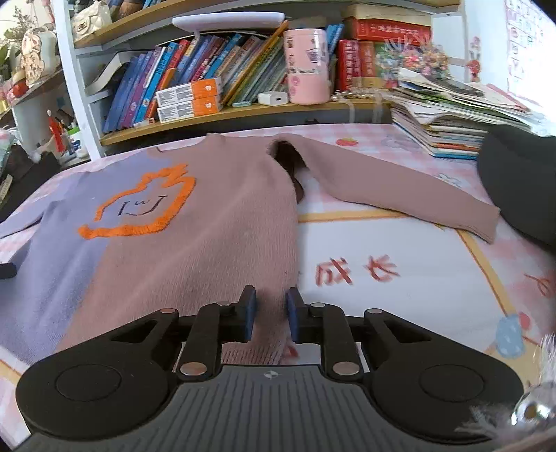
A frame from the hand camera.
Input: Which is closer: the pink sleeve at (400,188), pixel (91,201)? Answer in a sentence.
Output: From the camera's viewpoint, the closer of the pink sleeve at (400,188) and pixel (91,201) is the pink sleeve at (400,188).
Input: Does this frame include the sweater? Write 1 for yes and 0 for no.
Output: 1
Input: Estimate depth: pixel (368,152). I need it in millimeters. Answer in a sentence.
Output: Along the camera's viewing axis, pixel (368,152) is 358 millimetres out.
